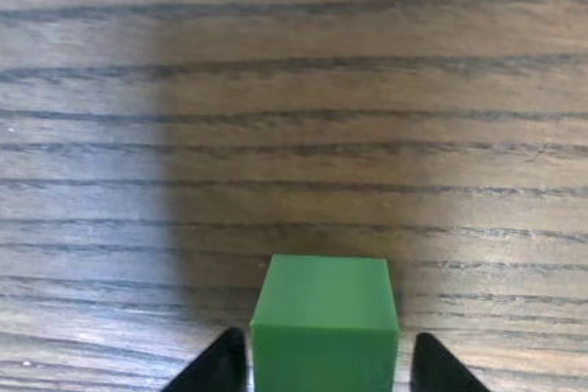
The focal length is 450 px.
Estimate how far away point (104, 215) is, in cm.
10.5
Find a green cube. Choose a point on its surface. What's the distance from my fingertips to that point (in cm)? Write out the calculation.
Where the fingertips would meet: at (327, 355), depth ≈ 9.9 cm
Green cube: at (326, 317), depth ≈ 8.2 cm
Ahead = object depth − fingertip depth = 8.2 − 9.9 = -1.7 cm
Right of the fingertips ≈ 0.0 cm
Down from the fingertips ≈ -1.2 cm
Straight-line distance = √(ahead² + right² + down²) = √((-1.7)² + 0.0² + (-1.2)²) = 2.1 cm
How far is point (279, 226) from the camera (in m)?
0.105
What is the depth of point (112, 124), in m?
0.098
